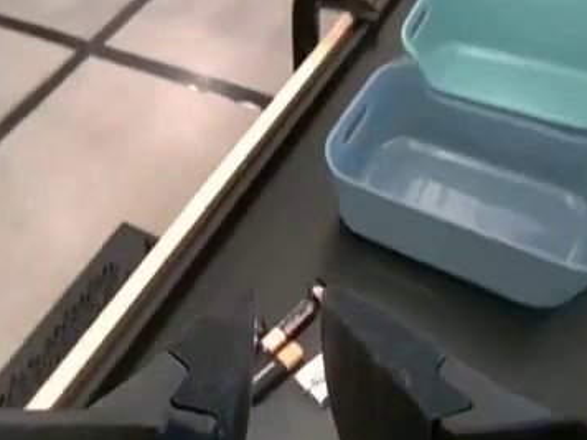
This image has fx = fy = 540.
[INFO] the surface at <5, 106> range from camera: 1807 mm.
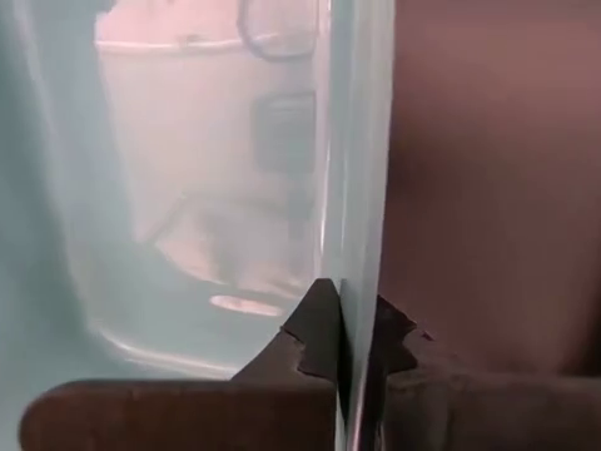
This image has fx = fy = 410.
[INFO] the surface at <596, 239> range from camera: 162 mm.
